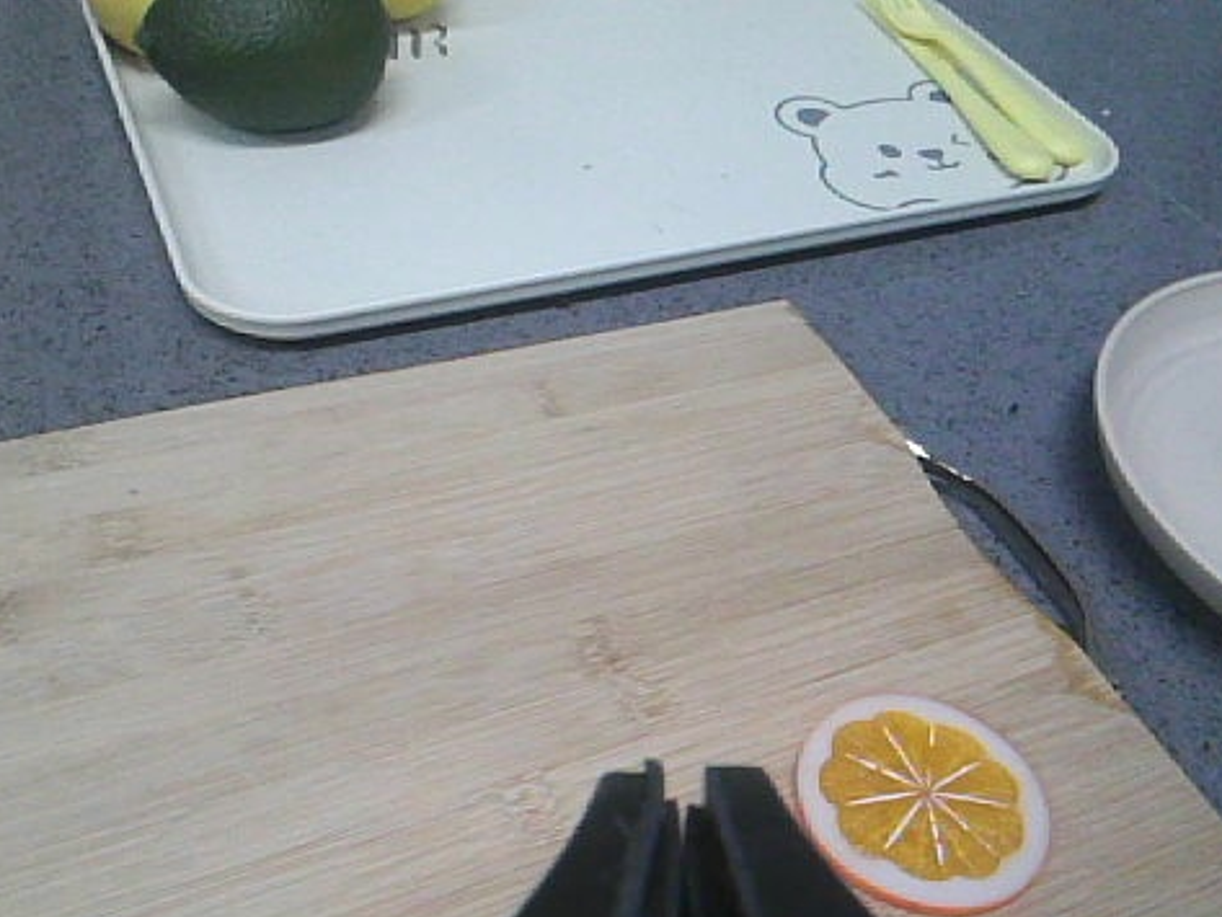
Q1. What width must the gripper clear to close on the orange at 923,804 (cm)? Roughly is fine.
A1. Width-wise, the orange at 923,804 comes in at 6 cm.

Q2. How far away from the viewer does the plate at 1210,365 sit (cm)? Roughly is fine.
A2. Relative to the camera, the plate at 1210,365 sits at a depth of 44 cm.

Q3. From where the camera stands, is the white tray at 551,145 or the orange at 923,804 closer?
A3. From the camera's viewpoint, the closer of the white tray at 551,145 and the orange at 923,804 is the orange.

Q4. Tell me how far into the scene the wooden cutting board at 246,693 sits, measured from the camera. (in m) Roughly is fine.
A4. Measured from the camera, the wooden cutting board at 246,693 is 0.30 m away.

